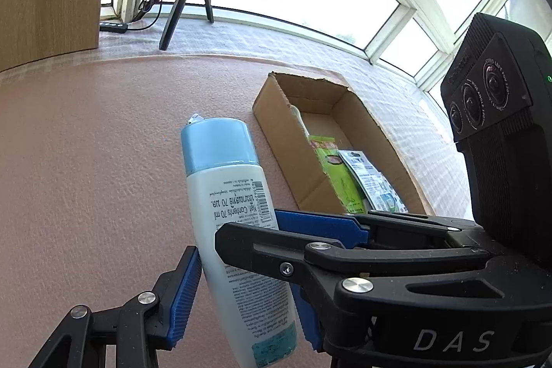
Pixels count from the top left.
Operator: distance camera the cardboard box
Robot: 38.4 centimeters from the camera.
Operator: Hey, how wide's the pale blue cap?
Robot: Somewhere near 3.9 centimeters.
Operator: Could you tell me how far apart the pale blue cap near [213, 142] and the white bottle near [226, 183] really are?
Robot: It comes to 2.3 centimeters.
